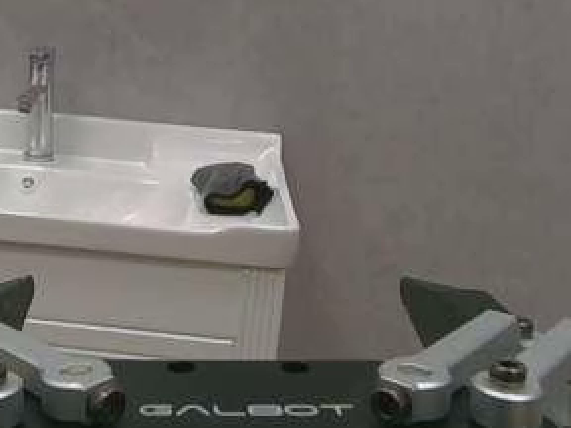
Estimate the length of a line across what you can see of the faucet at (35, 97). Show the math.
Real size ≈ 18.6 cm
Edge pixels: (35, 48), (35, 161)
Size in pixels = 161 - 48 = 113 px
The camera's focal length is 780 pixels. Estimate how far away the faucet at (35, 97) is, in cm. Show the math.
Distance from the camera = focal length * real size / size in pixels = 780 * 18.6 / 113 = 128.4 cm
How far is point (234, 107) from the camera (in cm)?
130.9
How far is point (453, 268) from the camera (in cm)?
131.9
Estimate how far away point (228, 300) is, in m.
0.885
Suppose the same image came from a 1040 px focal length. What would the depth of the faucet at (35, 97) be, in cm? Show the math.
Distance from the camera = focal length * real size / size in pixels = 1040 * 18.6 / 113 = 171.2 cm
